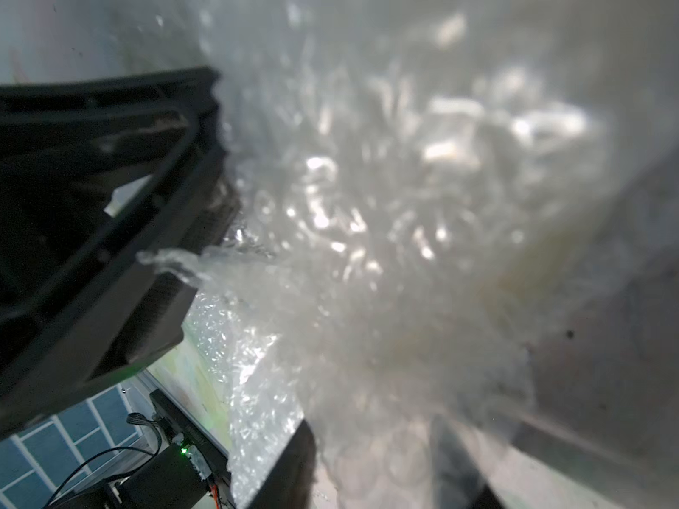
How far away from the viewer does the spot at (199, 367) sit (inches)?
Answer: About 9.6 inches.
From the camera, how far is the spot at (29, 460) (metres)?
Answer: About 0.480 metres.
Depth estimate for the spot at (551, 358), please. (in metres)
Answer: About 0.068 metres.
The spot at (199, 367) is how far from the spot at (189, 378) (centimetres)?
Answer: About 4.4 centimetres.
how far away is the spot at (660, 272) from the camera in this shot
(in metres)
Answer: About 0.050 metres.
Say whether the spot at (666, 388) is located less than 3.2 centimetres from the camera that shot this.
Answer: No.
